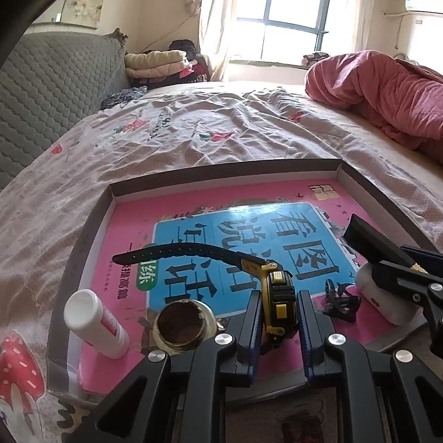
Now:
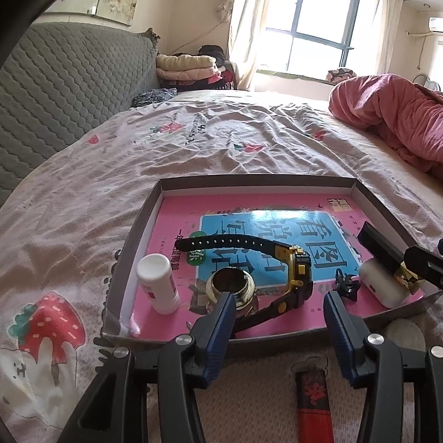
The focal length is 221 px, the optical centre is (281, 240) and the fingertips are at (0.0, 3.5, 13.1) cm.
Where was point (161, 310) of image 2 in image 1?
[108, 354]
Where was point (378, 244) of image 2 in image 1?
[371, 244]
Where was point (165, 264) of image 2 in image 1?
[93, 303]
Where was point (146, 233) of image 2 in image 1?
[93, 253]
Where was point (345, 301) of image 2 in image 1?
[340, 323]
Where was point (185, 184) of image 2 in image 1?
[138, 186]
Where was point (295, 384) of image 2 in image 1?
[282, 436]
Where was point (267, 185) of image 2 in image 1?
[235, 176]
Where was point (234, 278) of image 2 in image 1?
[184, 318]
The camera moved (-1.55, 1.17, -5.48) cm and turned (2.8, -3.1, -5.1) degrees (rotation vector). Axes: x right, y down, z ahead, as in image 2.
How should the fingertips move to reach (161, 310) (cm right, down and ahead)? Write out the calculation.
In image 1: (108, 354)
Lens distortion: too large to triangulate
Estimated depth ≈ 15.0 cm
Right of the camera ≈ -9.5 cm
Down from the camera ≈ 5.5 cm
Offset = (right, down, depth) − fingertips = (-9.5, 5.5, 15.0) − (0.0, 3.5, 13.1) = (-9.5, 2.0, 1.9) cm
Between the fingers? no
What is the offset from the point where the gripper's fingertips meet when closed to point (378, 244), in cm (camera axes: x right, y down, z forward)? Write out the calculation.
In image 1: (371, 244)
Lens distortion: small
Corrected for the turn = (371, 244) rotated by (-2.8, 3.1, 5.1) degrees = (384, 264)
Disparity in y = 264 − 244 = 20 px
Pixels from centre = 264 − 240 = 24 px
Depth = (focal length × move down − pixels from centre × move ahead) ÷ disparity = (221 × 1.17 − 24 × (-5.48)) ÷ 20 = (258.57 − (-131.52)) ÷ 20 = 390.09 ÷ 20 = 19.5 cm
Right of the camera ≈ 9.2 cm
Down from the camera ≈ 0.4 cm
Offset = (right, down, depth) − fingertips = (9.2, 0.4, 19.5) − (0.0, 3.5, 13.1) = (9.2, -3.1, 6.4) cm
Between the fingers? no
